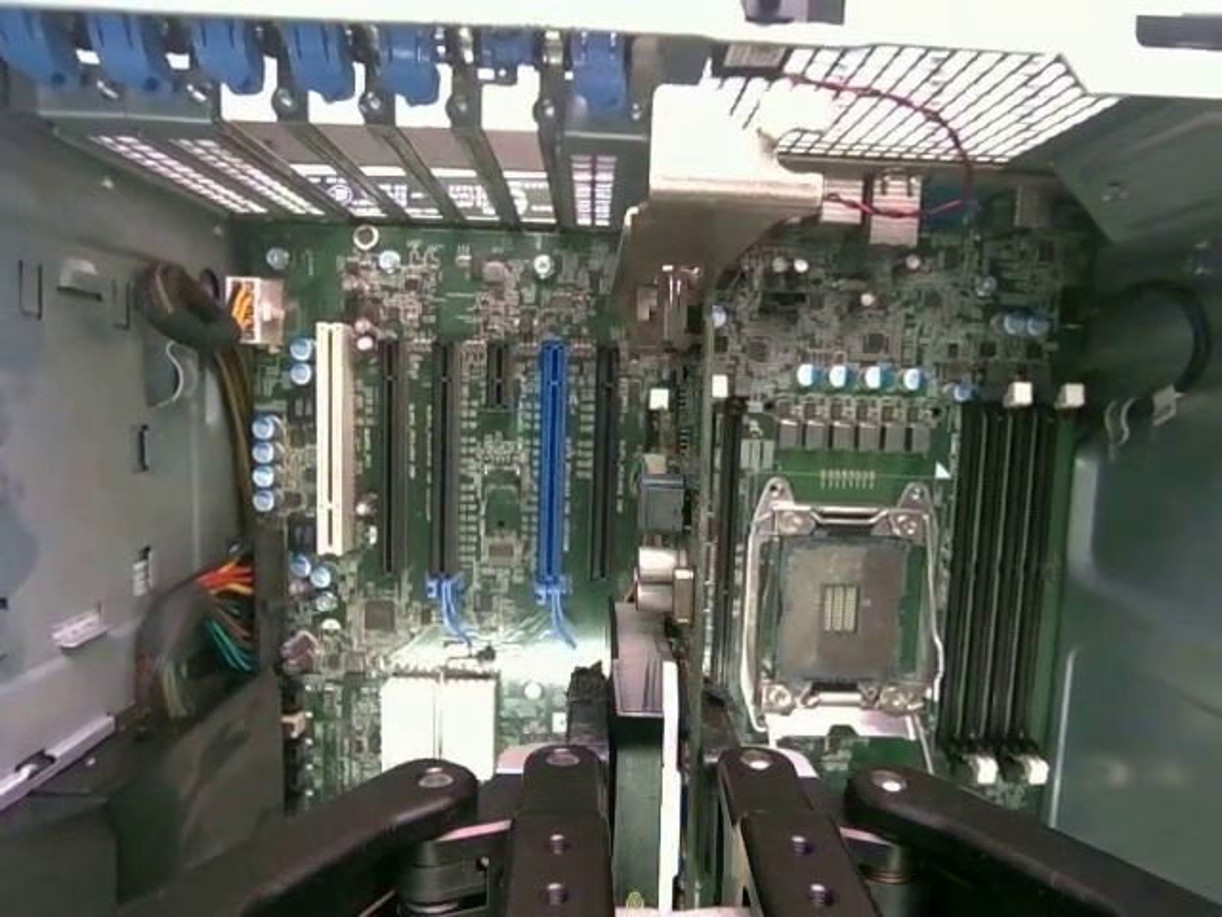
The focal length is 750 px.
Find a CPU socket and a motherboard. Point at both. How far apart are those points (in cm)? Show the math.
CPU socket: pixel (841, 610), depth ≈ 30.0 cm
Motherboard: pixel (478, 287), depth ≈ 28.6 cm
Offset in the image plane ≈ 19.0 cm
Depth offset = 30.0 - 28.6 = 1.4 cm
Straight-line distance = √(offset in the image plane² + depth offset²) = √(19.0² + 1.4²) = 19.1 cm
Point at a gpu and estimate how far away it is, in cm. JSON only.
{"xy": [646, 669], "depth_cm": 13.5}
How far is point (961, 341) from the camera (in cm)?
29.2
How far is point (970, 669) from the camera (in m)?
0.30
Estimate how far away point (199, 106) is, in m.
0.17
